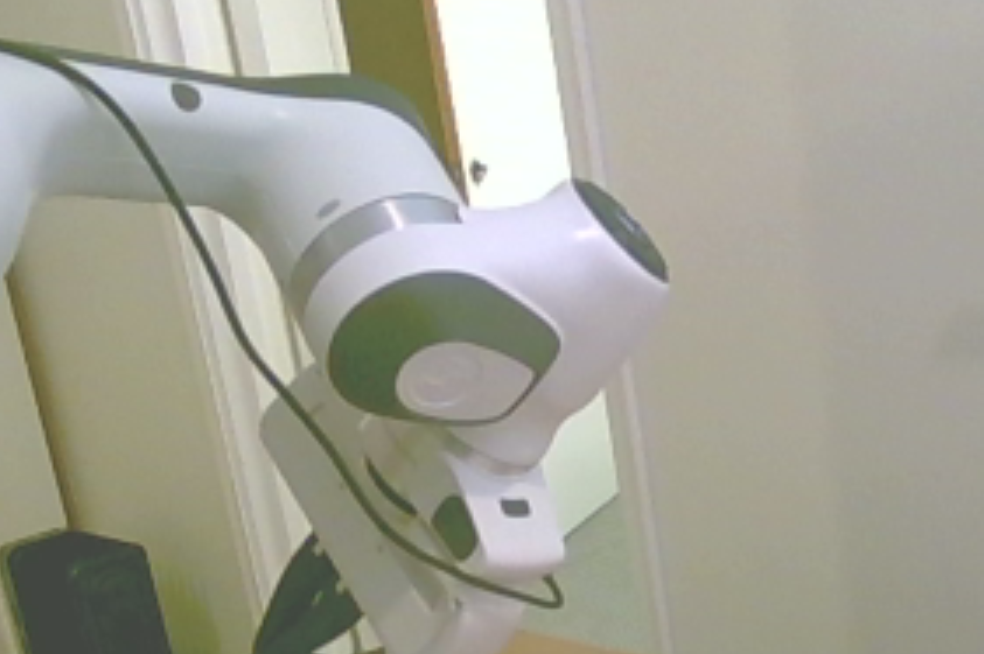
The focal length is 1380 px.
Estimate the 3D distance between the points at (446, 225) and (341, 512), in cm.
21.4
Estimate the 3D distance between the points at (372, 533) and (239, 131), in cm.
22.5
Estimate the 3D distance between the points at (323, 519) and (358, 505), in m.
0.028
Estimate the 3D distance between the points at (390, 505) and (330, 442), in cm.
6.7
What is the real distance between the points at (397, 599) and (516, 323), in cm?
19.2
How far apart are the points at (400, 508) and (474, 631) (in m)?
0.077
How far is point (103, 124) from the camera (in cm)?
56.5
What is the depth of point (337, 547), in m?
0.754
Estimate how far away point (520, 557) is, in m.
0.697
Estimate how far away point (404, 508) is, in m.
0.719
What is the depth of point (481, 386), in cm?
62.2
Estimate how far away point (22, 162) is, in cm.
48.2
